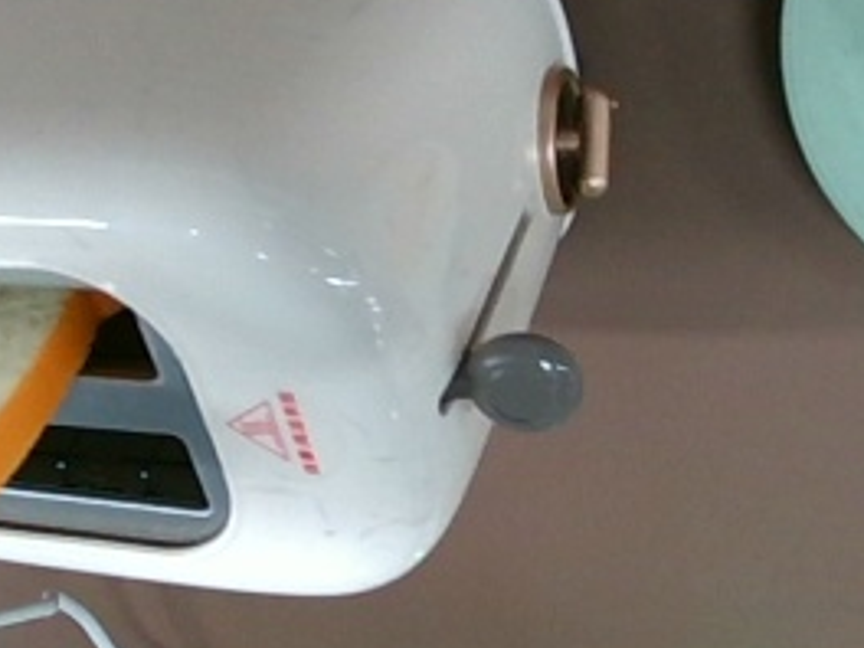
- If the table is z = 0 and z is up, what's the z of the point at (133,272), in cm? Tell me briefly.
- It's 16.2cm up.
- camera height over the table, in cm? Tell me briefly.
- The camera is at 33.5cm.
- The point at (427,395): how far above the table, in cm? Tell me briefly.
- Its height is 15.0cm.
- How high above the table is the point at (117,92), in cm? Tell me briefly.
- Its height is 12.6cm.
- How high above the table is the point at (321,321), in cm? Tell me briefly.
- Its height is 15.9cm.
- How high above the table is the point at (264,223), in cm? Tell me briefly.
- Its height is 15.4cm.
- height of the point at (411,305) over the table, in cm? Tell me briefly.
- It's 14.4cm up.
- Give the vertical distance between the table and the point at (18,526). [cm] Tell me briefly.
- It's 15.8cm up.
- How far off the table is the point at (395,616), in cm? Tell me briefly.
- Its height is 0.0cm.
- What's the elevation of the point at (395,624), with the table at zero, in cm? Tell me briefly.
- Its height is 0.0cm.
